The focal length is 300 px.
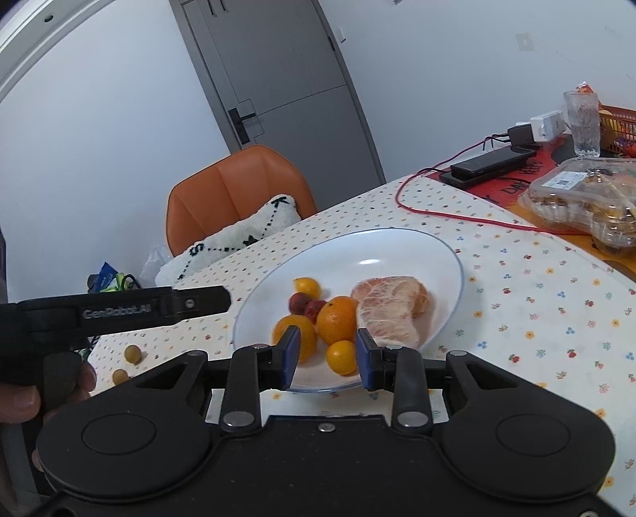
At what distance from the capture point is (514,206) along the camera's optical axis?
0.342m

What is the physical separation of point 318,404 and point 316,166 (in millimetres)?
1820

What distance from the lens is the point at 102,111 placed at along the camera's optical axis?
4.335ft

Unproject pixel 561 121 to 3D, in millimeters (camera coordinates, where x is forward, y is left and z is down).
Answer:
(478, -555, -334)

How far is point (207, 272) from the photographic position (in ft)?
1.716

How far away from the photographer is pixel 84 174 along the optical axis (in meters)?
1.433

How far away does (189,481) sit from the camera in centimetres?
3.6

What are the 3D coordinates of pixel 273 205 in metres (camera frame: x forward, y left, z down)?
(0.880, 0.162, -0.173)

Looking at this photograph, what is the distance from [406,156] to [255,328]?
154.4cm

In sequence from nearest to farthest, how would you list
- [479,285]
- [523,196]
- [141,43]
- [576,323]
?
[576,323] < [479,285] < [523,196] < [141,43]

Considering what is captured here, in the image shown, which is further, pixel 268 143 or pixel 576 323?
pixel 268 143

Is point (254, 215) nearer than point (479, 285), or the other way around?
point (479, 285)

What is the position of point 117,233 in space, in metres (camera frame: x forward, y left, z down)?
(1.657, 1.435, -0.194)

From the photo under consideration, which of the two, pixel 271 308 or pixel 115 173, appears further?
pixel 115 173

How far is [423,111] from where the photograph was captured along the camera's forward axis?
1194 mm

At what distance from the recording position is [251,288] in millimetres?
404

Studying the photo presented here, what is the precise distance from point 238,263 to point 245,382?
44.8 cm

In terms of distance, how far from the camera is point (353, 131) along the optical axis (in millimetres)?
1840

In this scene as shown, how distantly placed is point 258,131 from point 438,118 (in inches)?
42.71

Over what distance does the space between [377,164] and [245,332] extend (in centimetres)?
191.7

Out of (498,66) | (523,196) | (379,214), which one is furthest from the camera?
(498,66)

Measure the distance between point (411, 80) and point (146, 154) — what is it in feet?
5.198

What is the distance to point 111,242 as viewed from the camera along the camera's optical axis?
1.660m
